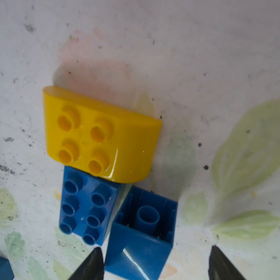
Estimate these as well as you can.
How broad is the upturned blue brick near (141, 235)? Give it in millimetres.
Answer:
31 millimetres
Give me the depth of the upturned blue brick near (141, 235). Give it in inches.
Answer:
3.3 inches
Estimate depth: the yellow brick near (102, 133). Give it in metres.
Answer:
0.078 metres
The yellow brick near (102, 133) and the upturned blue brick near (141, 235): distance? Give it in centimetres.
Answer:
5.0 centimetres
